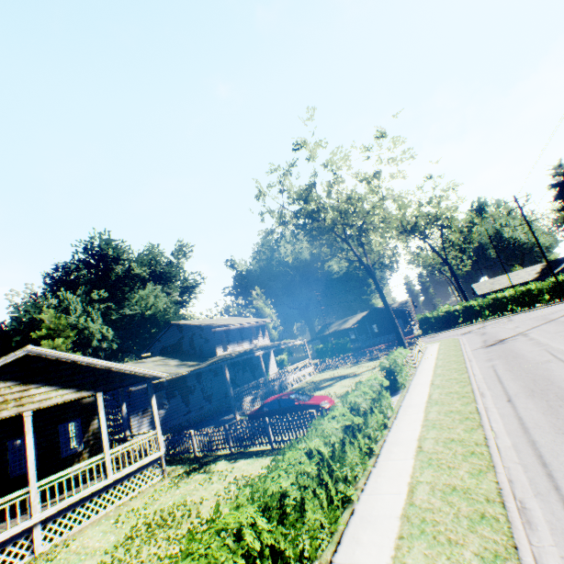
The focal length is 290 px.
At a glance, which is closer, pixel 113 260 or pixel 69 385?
pixel 69 385

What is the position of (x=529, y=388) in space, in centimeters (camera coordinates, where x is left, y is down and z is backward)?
(-977, 421, -1169)

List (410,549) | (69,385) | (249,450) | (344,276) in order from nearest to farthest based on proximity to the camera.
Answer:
(410,549) < (69,385) < (249,450) < (344,276)

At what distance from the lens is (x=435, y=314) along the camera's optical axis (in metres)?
45.1

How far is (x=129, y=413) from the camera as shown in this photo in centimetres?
2087

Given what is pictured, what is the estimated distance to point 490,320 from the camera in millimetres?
39089

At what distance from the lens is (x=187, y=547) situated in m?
4.44

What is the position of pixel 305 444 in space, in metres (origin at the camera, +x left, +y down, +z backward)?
(-0.59, 4.15, -7.54)

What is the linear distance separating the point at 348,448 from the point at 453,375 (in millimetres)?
11446

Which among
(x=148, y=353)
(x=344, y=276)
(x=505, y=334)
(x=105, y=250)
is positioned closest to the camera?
(x=505, y=334)

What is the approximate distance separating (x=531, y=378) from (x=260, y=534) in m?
13.6

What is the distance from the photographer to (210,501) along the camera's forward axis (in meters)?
9.89

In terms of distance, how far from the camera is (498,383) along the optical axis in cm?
1333

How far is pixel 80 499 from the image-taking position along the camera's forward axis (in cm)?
1100

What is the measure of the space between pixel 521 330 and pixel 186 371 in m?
28.5

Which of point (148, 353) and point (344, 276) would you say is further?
point (344, 276)

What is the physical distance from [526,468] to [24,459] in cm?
2881

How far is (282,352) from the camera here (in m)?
63.2

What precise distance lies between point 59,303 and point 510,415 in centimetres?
4960

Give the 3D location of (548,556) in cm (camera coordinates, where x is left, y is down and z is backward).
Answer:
(-414, 427, -462)

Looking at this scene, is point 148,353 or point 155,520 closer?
point 155,520

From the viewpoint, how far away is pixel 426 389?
15.2m

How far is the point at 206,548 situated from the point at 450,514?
4.77 metres
